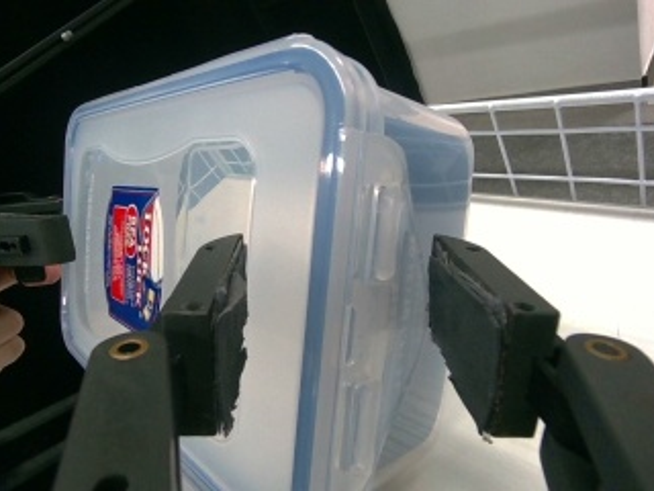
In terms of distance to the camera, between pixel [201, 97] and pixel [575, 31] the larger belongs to pixel [575, 31].
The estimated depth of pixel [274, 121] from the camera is 9.7cm.
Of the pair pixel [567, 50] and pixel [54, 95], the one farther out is pixel [567, 50].
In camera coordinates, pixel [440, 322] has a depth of 9.8cm.
